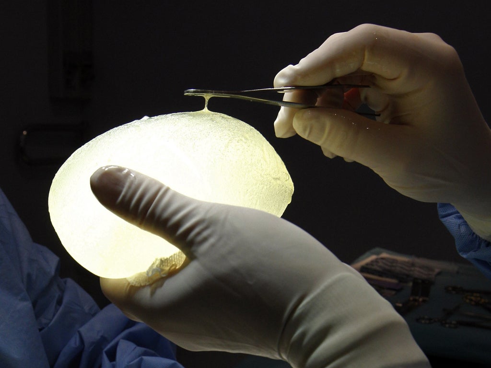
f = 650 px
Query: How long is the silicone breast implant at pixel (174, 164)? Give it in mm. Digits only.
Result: 131
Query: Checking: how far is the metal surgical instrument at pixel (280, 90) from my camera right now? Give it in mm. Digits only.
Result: 423
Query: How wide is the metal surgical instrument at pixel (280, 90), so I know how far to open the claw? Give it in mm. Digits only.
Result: 11
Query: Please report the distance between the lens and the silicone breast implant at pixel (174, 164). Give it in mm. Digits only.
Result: 366
